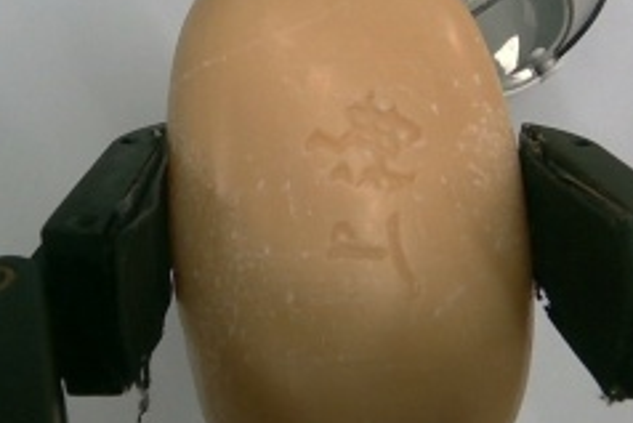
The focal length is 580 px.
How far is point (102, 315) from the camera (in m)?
0.070
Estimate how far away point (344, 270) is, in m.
0.074
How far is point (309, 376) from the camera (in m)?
0.073
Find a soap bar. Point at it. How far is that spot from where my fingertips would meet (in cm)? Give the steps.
Where the fingertips would meet: at (345, 166), depth ≈ 11.2 cm
Soap bar: at (349, 232), depth ≈ 7.4 cm
Ahead = object depth - fingertip depth = 7.4 - 11.2 = -3.8 cm
Right of the fingertips ≈ -0.2 cm
Down from the fingertips ≈ 0.6 cm
Total distance = √(ahead² + right² + down²) = √((-3.8)² + (-0.2)² + 0.6²) = 3.9 cm
